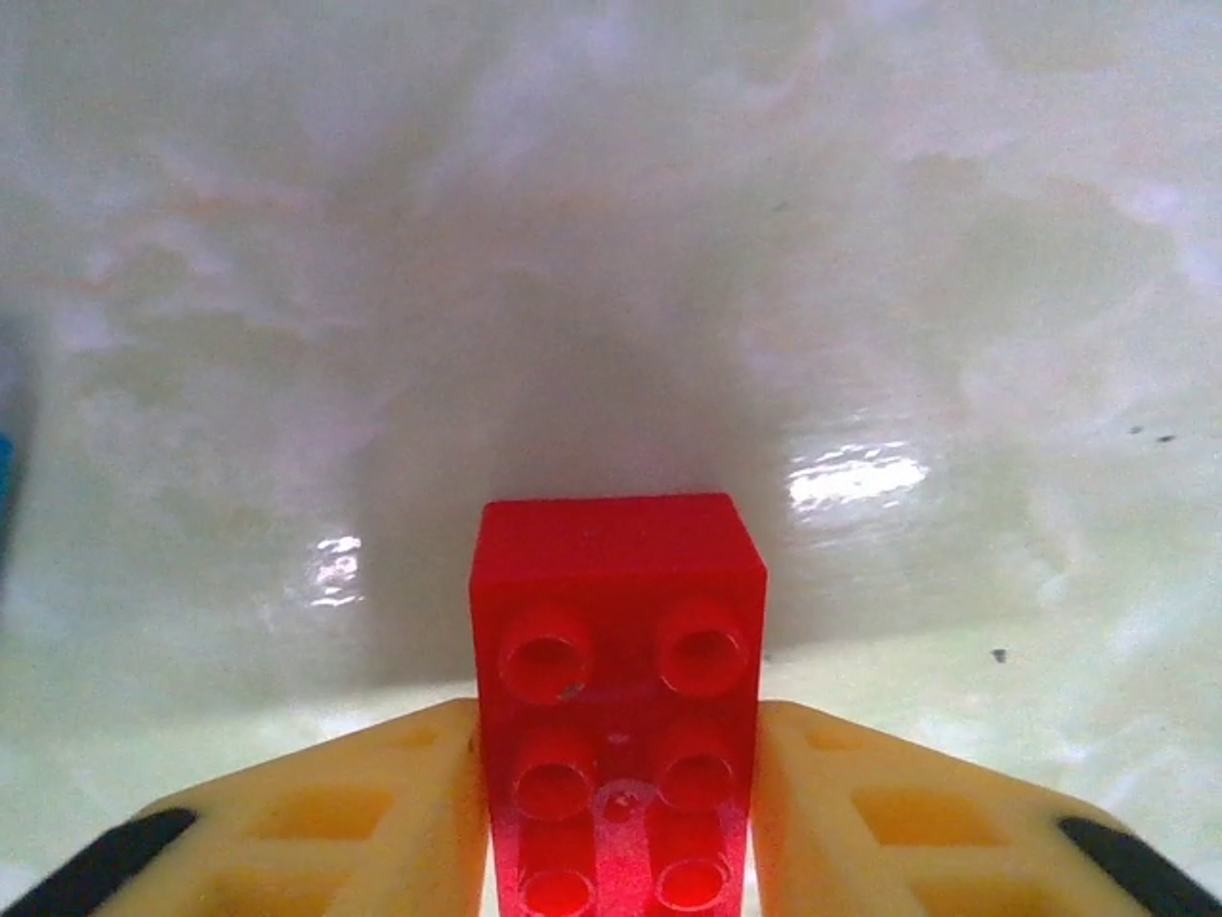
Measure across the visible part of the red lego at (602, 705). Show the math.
True span: about 3.1 cm
Edges: (480, 705), (755, 705)
Apparent span = 755 - 480 = 275 px
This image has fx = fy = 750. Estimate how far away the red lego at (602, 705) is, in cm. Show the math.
Distance from the camera = focal length * true span / apparent span = 750 * 3.1 / 275 = 8.5 cm
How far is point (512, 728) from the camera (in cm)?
8.5
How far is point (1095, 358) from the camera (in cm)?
9.5
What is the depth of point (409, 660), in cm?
10.3
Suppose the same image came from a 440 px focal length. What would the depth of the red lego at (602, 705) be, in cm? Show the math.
Distance from the camera = focal length * true span / apparent span = 440 * 3.1 / 275 = 5.0 cm
